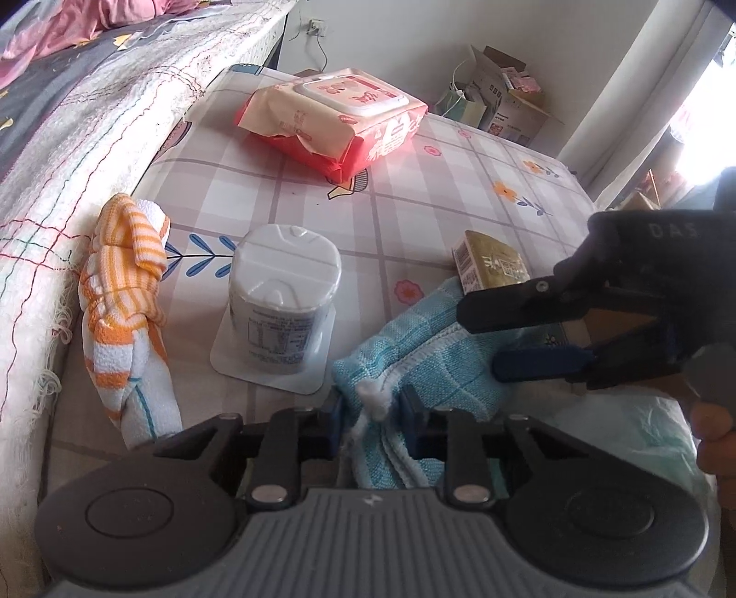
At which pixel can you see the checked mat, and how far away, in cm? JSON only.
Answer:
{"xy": [414, 192], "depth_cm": 30.2}

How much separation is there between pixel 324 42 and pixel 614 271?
182.8cm

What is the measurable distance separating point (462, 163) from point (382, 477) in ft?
1.167

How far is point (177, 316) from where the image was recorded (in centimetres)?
17.0

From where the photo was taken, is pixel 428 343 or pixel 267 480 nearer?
pixel 267 480

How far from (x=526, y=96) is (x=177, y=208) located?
166.5cm

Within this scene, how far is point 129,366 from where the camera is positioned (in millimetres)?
110

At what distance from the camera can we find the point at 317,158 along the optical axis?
0.831ft

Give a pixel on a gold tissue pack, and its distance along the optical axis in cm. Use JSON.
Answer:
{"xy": [491, 266], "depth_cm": 22.0}

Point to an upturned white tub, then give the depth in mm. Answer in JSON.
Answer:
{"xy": [284, 304], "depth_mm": 129}

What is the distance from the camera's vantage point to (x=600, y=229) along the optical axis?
0.302ft

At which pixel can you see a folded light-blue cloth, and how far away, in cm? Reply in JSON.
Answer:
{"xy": [414, 349], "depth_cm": 18.0}

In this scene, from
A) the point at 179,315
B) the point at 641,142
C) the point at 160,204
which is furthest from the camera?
the point at 641,142

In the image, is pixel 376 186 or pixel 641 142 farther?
pixel 641 142

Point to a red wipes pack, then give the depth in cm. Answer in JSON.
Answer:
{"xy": [335, 120], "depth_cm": 23.8}

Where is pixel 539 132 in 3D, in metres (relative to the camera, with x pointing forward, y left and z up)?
(1.420, -0.861, 0.924)

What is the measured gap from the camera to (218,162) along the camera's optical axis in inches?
9.52

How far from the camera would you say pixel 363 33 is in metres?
1.276

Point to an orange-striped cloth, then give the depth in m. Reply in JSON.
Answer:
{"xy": [120, 284], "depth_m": 0.121}

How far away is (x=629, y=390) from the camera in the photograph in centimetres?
15.5

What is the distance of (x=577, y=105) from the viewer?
3.807 feet

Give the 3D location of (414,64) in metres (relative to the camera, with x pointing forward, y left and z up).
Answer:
(1.432, -0.226, 1.301)

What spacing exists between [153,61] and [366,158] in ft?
0.957
